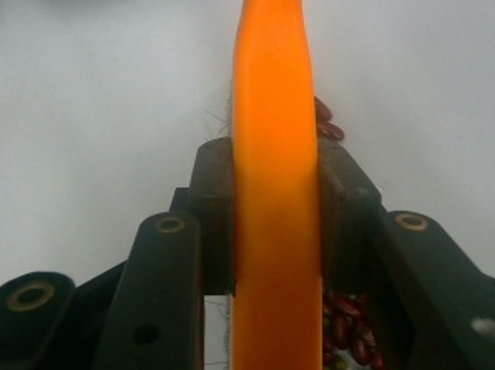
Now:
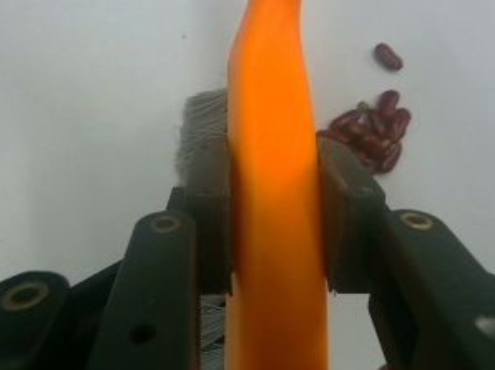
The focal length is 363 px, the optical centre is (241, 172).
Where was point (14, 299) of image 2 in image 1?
on the gripper
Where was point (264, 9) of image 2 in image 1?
moved
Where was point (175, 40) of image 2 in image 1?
hidden
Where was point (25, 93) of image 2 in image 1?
hidden
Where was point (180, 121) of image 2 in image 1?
hidden
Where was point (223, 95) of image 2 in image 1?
hidden
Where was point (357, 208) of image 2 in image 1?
on the gripper
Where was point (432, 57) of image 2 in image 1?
out of view
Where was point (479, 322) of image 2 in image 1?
on the gripper
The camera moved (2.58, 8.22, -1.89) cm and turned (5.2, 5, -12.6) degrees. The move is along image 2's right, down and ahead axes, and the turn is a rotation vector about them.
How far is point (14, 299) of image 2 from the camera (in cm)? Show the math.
Match in image 1: it moves with the camera, so can't triangulate
Depth ≈ 5.8 cm
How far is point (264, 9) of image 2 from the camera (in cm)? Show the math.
Match in image 1: it moved, so can't triangulate
Depth ≈ 8.5 cm
